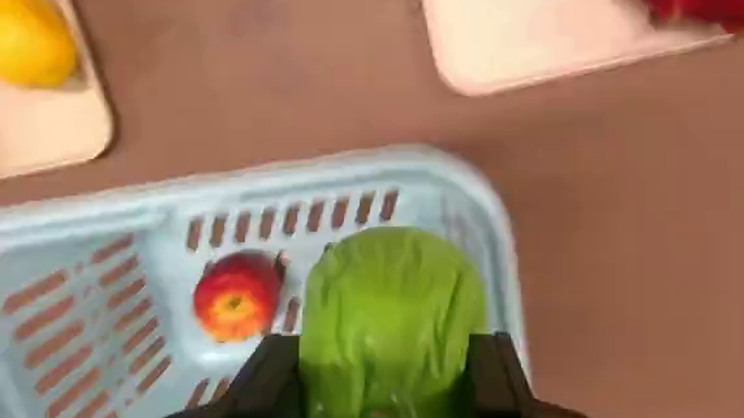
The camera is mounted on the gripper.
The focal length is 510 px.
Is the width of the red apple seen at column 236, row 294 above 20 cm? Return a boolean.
false

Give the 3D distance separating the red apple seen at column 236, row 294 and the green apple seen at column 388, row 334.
about 30.9 cm

